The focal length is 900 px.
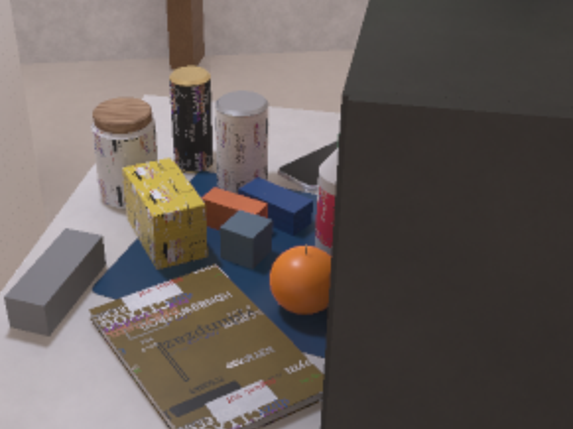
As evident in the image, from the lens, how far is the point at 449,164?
0.429m

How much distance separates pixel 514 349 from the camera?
1.576 ft

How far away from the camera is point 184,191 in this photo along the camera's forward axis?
40.68 inches

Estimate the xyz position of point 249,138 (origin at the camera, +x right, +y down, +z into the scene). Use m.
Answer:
(-0.046, -0.093, 1.115)

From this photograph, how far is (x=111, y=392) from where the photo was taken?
86.2cm

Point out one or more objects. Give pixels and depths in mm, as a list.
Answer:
- block (56, 282): 939 mm
- can (241, 138): 1113 mm
- book (207, 359): 886 mm
- box (166, 213): 995 mm

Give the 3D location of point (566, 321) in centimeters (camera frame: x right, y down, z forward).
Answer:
(14.0, 5.4, 46.6)

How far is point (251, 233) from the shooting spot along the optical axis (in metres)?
1.019

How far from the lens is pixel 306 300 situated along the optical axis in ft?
3.057

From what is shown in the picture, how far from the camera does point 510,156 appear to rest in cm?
42.2

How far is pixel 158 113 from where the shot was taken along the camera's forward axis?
136.2cm
